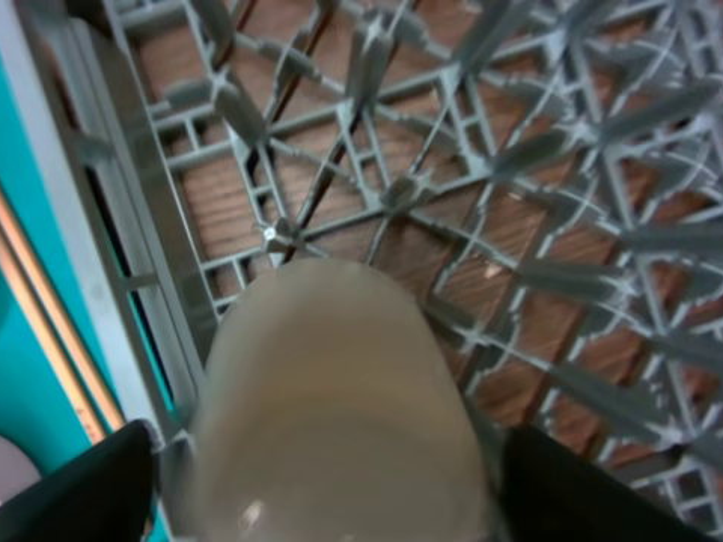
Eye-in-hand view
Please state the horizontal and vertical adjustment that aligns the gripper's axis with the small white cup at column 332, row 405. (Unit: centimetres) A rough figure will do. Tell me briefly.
0 cm right and 2 cm up.
